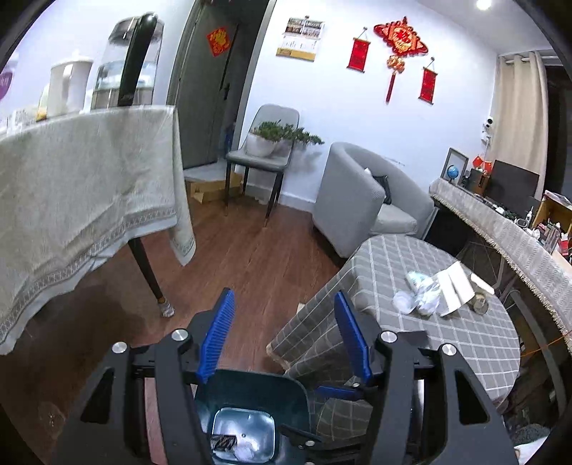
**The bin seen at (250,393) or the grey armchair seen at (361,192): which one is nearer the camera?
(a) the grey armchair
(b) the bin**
(b) the bin

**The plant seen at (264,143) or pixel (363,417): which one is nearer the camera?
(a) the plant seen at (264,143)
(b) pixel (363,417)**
(b) pixel (363,417)

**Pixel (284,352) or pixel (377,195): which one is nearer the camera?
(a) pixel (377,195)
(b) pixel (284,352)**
(b) pixel (284,352)

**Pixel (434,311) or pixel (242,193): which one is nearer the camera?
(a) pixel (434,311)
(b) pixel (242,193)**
(a) pixel (434,311)

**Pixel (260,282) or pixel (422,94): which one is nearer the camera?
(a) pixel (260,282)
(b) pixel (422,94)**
(a) pixel (260,282)

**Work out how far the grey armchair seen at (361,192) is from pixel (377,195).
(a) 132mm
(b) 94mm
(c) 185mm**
(b) 94mm

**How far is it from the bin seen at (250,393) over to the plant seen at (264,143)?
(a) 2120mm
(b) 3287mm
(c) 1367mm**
(c) 1367mm

